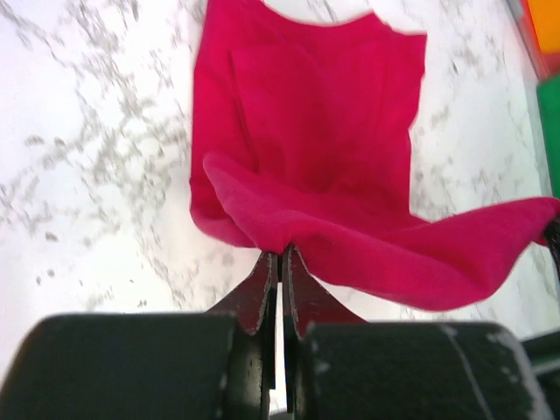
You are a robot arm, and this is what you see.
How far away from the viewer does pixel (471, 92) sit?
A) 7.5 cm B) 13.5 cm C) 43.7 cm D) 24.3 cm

C) 43.7 cm

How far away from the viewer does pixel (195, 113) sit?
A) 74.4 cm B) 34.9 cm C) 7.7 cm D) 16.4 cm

B) 34.9 cm

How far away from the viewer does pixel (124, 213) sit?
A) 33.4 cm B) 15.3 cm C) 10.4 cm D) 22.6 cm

A) 33.4 cm

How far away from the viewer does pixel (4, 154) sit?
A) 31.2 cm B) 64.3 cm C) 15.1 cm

A) 31.2 cm

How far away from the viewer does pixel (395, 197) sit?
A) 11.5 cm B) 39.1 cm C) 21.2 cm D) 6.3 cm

B) 39.1 cm

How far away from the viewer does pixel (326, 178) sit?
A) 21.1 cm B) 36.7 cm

B) 36.7 cm

